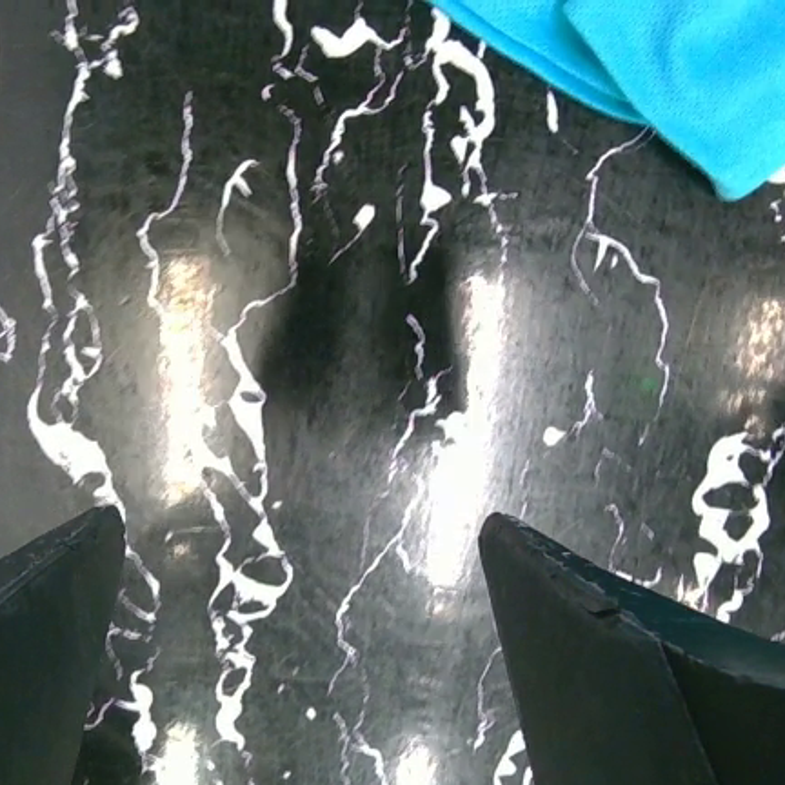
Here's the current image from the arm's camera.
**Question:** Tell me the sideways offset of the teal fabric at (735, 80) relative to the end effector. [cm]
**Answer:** right: 10.9

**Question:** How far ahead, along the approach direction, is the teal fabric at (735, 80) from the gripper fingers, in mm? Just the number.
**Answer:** 104

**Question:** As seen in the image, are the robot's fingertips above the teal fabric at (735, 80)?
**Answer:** no

